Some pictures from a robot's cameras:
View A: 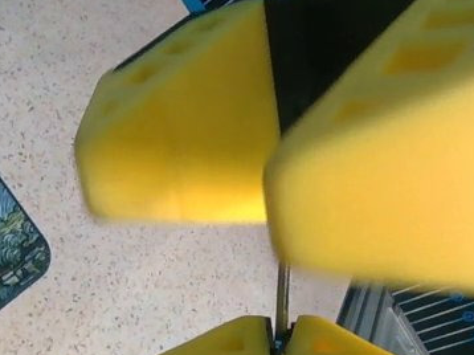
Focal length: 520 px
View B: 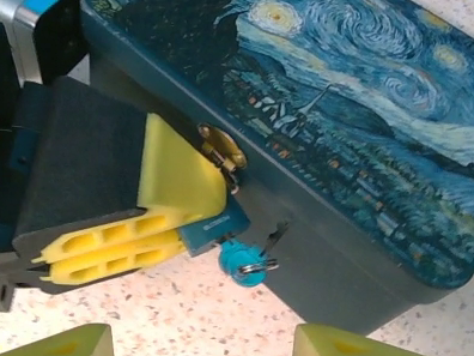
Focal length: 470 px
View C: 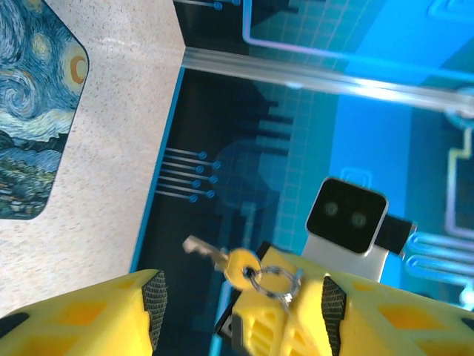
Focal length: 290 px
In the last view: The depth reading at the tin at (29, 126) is 0.175 m.
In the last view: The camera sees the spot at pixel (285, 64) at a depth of 0.740 m.
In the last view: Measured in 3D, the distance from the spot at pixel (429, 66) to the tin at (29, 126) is 0.779 m.
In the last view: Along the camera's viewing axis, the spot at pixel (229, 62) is 0.754 m out.
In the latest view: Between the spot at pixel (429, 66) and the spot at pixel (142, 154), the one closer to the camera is the spot at pixel (142, 154).
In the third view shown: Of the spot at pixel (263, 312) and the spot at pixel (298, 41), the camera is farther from the spot at pixel (298, 41).
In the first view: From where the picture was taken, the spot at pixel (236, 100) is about 0.118 m away.
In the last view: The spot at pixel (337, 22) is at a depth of 0.583 m.
